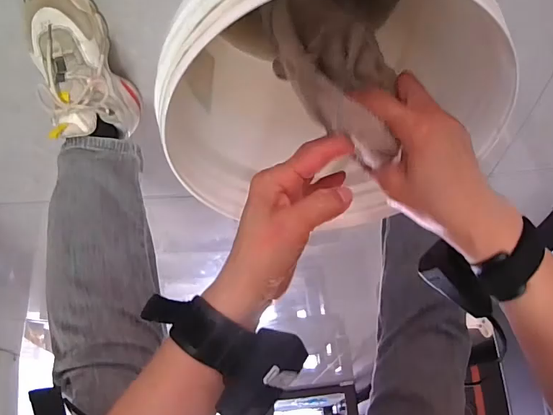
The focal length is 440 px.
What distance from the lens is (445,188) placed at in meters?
0.27

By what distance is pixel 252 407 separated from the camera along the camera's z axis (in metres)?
0.27

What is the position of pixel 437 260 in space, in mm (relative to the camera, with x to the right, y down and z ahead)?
(124, 42, 324)

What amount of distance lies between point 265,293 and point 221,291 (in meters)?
0.03

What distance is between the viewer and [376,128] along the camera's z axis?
289 mm

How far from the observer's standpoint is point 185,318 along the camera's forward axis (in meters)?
0.29

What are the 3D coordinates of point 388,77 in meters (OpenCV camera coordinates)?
(0.085, -0.095, 0.315)

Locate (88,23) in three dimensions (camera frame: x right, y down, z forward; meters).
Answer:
(-0.209, -0.204, 0.433)

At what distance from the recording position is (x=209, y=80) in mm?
402

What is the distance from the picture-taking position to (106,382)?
338 mm

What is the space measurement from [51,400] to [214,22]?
0.34 meters

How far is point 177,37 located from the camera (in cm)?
24.0

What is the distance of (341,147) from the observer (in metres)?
0.30

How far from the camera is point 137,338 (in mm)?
375
